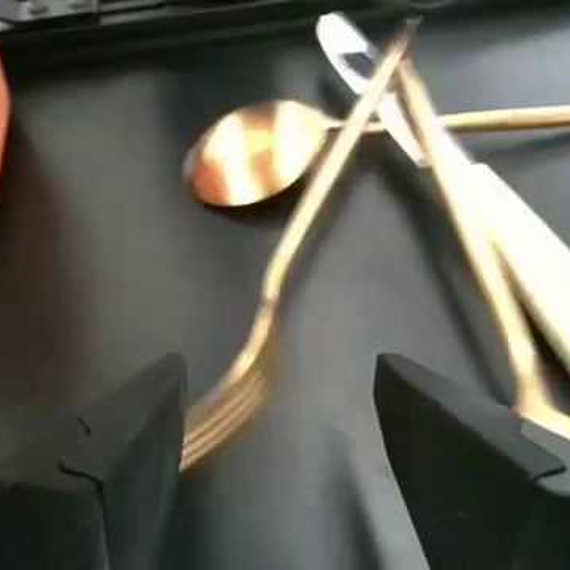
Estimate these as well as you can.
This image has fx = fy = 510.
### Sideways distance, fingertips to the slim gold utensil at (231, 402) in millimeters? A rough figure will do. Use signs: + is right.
-12

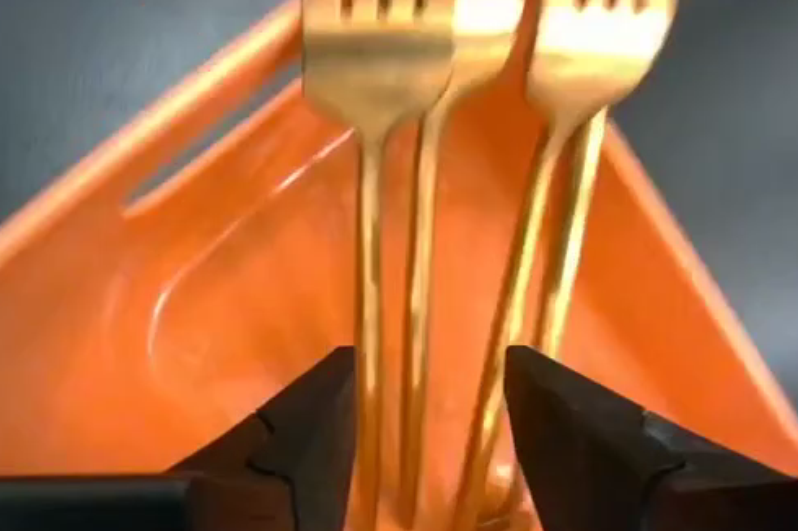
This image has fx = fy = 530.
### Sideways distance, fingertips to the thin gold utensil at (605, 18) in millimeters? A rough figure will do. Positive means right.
30

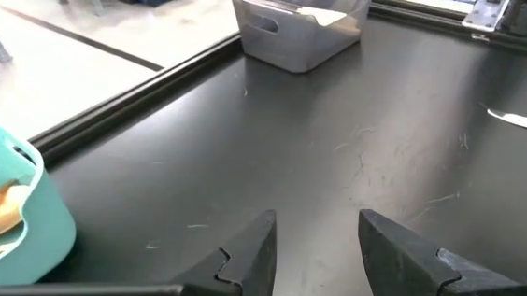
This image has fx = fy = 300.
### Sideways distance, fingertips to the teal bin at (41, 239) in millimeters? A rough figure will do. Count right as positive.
-182

